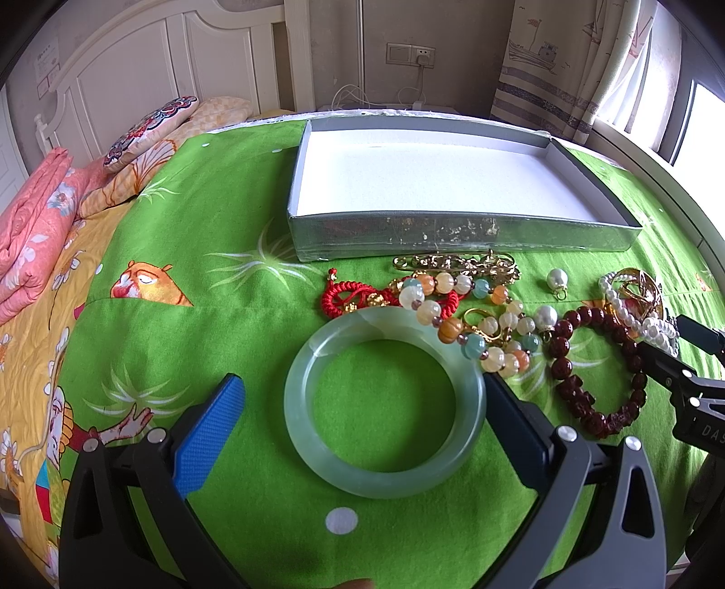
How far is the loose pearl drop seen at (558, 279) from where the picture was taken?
14 cm
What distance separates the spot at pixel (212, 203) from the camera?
20 cm
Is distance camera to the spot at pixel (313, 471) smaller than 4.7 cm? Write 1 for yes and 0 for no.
0
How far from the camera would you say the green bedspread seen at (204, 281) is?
15 cm
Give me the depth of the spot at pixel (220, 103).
68 cm
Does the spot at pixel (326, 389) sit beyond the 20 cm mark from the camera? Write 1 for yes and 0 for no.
0
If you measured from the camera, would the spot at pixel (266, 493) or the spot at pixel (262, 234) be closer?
the spot at pixel (266, 493)
